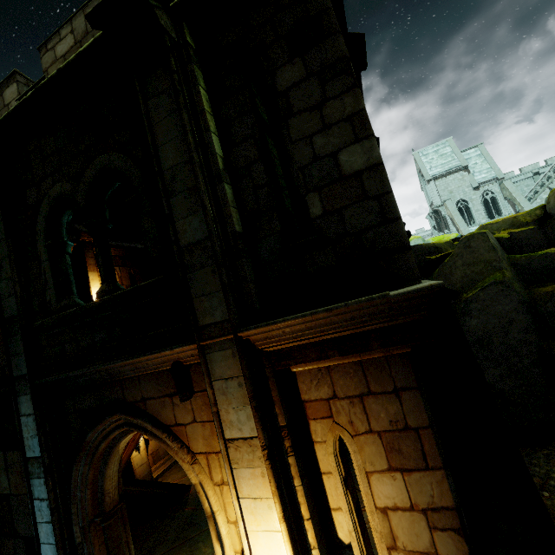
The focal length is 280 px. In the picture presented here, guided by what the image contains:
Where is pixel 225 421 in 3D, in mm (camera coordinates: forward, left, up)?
(3121, 590, -1614)

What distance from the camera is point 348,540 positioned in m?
3.04

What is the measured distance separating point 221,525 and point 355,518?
156cm

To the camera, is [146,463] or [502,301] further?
[146,463]

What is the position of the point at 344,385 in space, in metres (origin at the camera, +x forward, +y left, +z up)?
(3.07, -0.74, -1.19)

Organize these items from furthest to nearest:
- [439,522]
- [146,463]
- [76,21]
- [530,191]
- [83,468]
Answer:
[530,191] → [146,463] → [76,21] → [83,468] → [439,522]

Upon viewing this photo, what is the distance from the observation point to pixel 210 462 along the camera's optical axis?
3393 mm

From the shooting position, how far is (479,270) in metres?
8.97

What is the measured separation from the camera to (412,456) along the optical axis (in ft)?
9.25

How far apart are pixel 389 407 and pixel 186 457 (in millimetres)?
2509

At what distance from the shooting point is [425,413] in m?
2.78

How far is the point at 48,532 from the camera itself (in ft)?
13.8

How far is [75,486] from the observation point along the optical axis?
165 inches

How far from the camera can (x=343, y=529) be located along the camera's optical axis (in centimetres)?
306

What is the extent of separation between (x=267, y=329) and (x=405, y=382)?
1.52 m

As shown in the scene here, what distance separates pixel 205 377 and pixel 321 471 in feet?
5.57

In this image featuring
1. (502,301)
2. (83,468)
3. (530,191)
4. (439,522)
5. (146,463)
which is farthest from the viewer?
(530,191)

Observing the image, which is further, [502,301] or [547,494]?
[502,301]

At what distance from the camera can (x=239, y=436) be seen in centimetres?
305

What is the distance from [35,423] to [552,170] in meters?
53.8

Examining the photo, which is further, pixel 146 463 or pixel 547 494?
pixel 146 463

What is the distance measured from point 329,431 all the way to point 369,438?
43 centimetres

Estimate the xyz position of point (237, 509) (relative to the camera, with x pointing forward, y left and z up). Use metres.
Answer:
(3.02, 0.44, -2.53)
